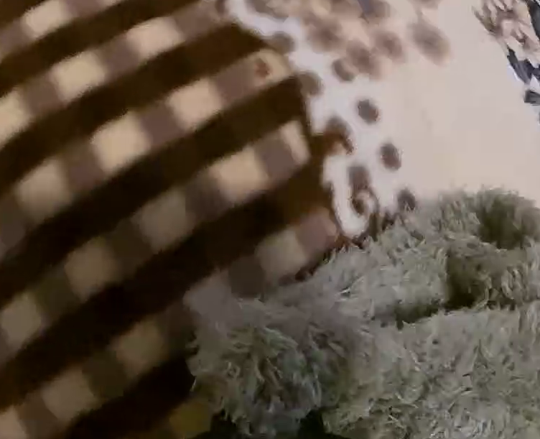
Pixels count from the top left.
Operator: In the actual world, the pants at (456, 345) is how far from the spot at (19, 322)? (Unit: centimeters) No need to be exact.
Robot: ~13cm.
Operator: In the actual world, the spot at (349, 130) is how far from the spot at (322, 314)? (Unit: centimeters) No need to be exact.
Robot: ~8cm.
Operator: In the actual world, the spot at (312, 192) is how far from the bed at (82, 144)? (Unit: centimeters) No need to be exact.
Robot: ~8cm.
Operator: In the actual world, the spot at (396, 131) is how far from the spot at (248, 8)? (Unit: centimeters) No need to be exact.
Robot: ~8cm.
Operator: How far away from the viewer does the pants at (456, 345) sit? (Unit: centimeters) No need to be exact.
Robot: ~11cm.
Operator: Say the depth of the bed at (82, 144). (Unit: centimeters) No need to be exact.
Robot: ~12cm.
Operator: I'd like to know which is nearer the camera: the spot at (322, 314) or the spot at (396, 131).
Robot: The spot at (322, 314).
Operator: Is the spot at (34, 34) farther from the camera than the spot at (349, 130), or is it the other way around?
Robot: The spot at (349, 130).
